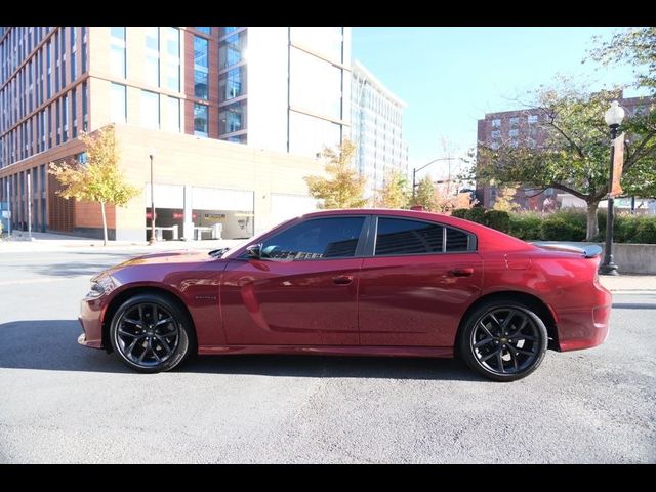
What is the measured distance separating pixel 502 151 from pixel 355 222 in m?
13.0

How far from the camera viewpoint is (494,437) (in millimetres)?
2816

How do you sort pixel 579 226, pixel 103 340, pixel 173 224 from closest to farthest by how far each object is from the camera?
pixel 103 340, pixel 579 226, pixel 173 224

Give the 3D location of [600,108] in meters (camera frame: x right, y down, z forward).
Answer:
(8.91, -4.52, 13.73)

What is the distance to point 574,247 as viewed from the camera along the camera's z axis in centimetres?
415

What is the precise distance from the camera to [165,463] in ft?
8.23

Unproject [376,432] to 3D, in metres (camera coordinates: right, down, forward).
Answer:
(0.33, 1.28, 2.88)

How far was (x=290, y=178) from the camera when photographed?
4022cm

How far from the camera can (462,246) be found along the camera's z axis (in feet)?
12.5

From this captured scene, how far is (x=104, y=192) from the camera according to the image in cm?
2356

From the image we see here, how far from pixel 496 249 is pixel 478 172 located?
12.9 m

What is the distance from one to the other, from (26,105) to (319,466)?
58892 mm

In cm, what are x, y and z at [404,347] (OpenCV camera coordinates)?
(69, 92, 379)

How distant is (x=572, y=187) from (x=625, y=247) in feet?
10.9

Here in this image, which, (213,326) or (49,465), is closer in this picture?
(49,465)

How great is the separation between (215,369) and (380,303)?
5.61 feet

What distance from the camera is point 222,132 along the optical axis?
43.8 m

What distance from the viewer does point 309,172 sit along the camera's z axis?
136 ft

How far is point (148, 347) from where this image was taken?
3922mm

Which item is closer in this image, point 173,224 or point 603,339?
point 603,339

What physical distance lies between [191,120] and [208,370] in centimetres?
4183

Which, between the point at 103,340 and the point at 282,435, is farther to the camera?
the point at 103,340

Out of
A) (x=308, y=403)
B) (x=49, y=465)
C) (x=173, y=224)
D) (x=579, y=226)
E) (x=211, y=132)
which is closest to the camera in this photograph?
(x=49, y=465)
